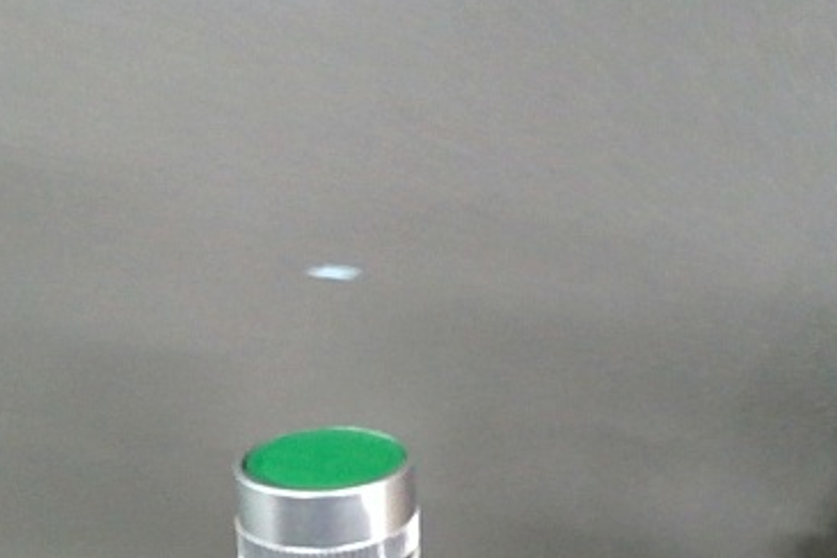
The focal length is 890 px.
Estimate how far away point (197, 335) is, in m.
0.235
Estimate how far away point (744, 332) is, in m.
0.222
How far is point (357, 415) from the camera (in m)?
0.238
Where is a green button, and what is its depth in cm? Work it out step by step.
Location: (323, 460)
Edges: (245, 459), (405, 459)
Apparent size = 405 − 245 = 160 px
Physical size ≈ 2.4 cm
Depth = focal length × physical size ÷ apparent size = 890 × 2.4 ÷ 160 = 13.3 cm
